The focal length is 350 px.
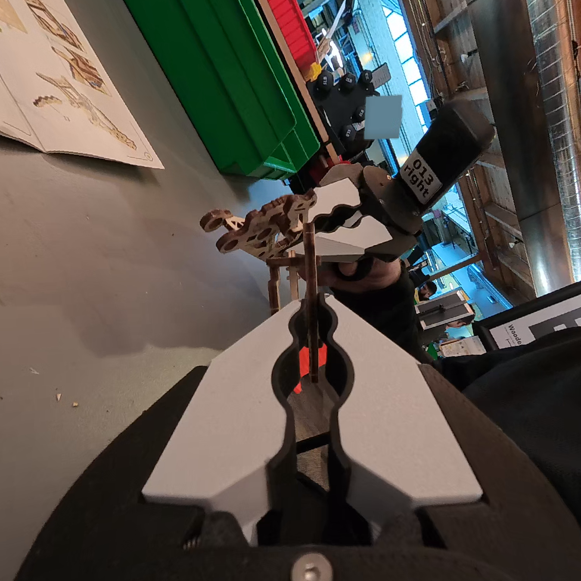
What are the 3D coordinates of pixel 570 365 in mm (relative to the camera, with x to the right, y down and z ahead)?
(268, 73, 305)

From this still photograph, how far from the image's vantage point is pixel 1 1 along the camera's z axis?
0.218 meters

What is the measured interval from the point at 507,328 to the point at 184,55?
69.6cm

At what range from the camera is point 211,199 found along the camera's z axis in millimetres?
365

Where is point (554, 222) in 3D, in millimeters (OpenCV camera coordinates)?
(3175, -788, 4078)

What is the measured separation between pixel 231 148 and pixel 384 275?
21.9cm

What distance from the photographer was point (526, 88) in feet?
11.920

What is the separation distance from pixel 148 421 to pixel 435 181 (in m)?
0.297

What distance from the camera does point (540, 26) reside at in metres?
3.122

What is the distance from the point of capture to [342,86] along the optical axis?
176.7 cm

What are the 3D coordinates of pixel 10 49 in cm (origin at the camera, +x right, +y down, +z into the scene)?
(-14.0, -11.9, 20.5)

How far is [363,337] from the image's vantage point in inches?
4.08

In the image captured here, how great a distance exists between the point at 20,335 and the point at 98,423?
0.045 metres

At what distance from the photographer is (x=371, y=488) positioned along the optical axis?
0.061m

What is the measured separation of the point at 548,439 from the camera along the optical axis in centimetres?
23.8

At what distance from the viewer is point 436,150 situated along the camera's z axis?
0.288 meters

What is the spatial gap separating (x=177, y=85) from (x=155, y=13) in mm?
61

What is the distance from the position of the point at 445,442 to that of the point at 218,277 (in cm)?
25.4
